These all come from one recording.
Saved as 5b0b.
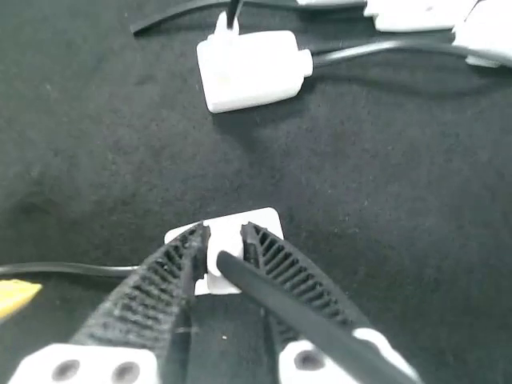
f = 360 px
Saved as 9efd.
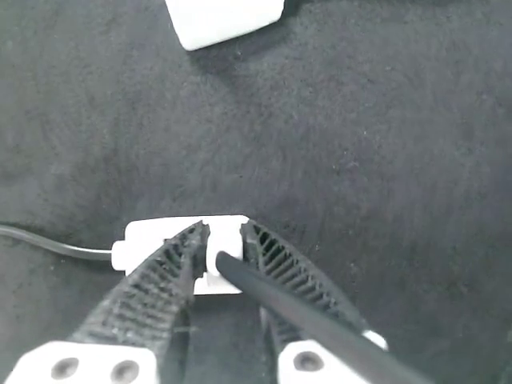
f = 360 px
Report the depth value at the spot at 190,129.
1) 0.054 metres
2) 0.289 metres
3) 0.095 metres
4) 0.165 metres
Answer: 4
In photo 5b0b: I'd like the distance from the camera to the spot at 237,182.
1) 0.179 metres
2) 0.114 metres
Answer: 1
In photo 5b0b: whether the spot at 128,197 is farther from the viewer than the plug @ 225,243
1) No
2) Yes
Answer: 2
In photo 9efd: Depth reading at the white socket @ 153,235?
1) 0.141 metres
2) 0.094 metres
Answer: 1
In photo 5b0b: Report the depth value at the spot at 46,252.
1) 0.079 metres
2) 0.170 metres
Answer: 2
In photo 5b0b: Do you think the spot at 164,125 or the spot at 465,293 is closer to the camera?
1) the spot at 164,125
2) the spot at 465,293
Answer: 2
